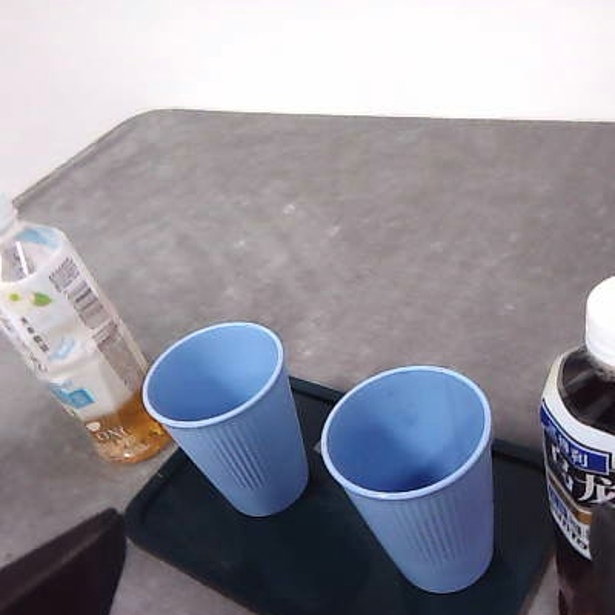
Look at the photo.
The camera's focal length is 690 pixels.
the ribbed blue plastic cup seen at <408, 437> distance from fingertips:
0.257m.
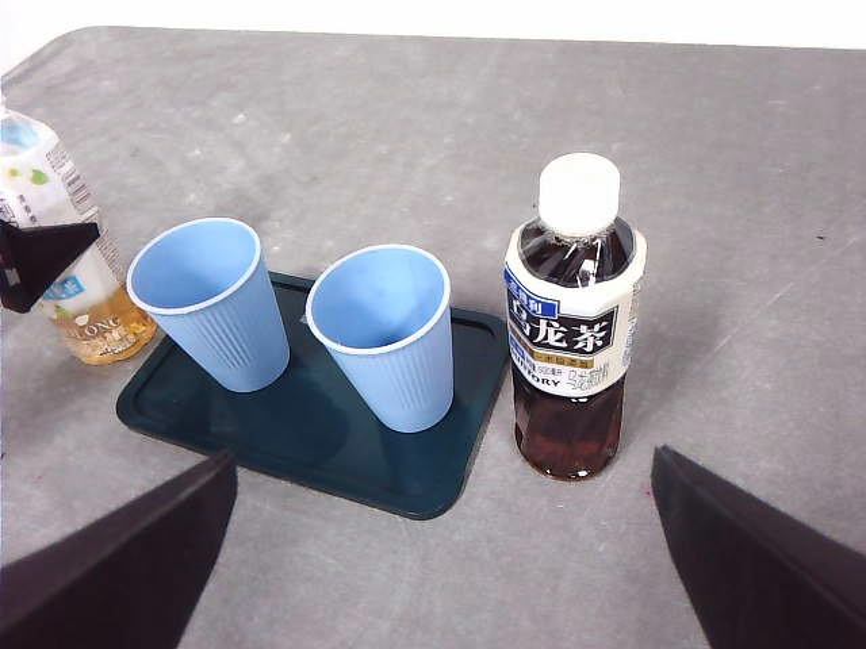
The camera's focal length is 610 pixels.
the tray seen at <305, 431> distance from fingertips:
0.311m.
